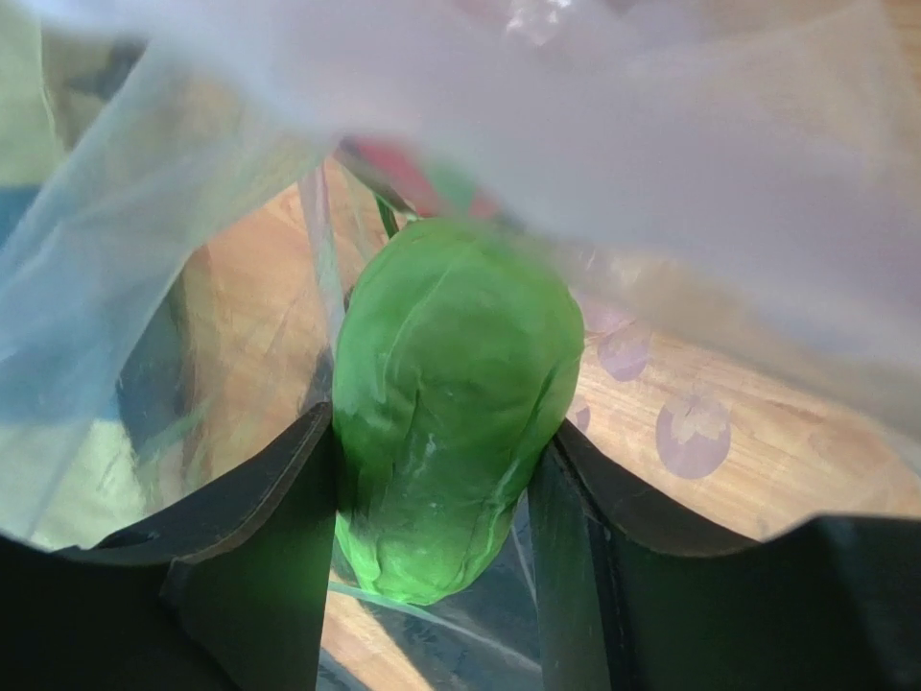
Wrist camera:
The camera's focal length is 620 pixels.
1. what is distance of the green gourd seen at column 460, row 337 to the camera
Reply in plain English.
0.109 m or so.
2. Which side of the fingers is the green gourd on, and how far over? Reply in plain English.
0.006 m to the right.
